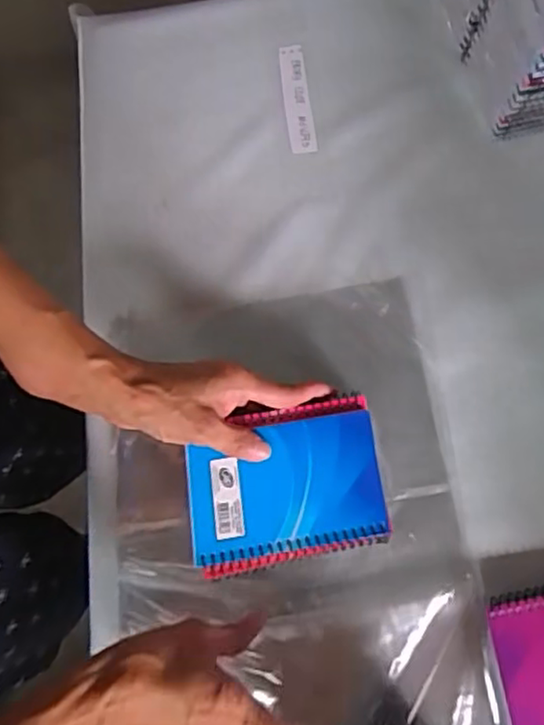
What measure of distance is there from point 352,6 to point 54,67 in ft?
4.22

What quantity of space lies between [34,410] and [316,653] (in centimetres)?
34.5

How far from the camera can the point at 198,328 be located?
1.712ft

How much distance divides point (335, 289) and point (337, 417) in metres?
0.12

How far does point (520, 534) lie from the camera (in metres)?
0.49

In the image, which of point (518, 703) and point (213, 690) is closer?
point (213, 690)

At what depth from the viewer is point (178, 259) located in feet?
1.74

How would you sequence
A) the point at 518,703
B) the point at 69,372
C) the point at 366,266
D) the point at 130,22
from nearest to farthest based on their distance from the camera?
the point at 69,372
the point at 518,703
the point at 366,266
the point at 130,22

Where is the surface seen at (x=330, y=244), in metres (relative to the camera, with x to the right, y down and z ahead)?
(0.054, -0.110, 0.530)

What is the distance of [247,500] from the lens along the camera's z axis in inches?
17.72

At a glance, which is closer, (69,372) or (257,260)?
(69,372)

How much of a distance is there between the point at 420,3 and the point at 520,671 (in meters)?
0.57

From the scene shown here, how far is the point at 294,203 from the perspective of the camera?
21.27 inches

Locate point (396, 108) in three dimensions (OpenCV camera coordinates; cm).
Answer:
(12.3, -25.0, 54.7)

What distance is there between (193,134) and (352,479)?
0.35 m

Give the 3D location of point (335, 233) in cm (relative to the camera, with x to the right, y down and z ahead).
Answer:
(5.8, -12.0, 53.1)

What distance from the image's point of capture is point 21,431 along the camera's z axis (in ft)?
2.07

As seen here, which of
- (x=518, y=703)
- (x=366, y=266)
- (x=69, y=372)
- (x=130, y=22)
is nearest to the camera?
(x=69, y=372)

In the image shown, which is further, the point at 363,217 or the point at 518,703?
the point at 363,217

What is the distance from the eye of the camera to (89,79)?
0.57 metres

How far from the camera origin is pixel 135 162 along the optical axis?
55.3 cm

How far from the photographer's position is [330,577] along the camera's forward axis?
0.50 metres

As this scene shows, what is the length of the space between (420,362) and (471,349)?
0.149 feet
